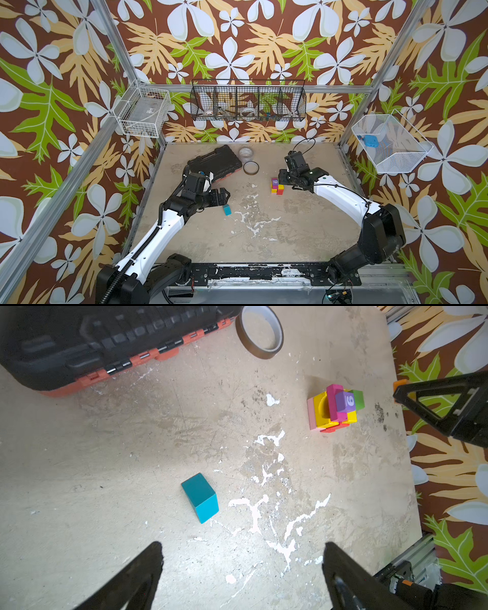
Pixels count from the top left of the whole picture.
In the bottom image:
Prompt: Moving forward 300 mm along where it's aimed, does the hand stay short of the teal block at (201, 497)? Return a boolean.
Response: false

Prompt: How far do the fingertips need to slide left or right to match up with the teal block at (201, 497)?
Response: 5 cm left

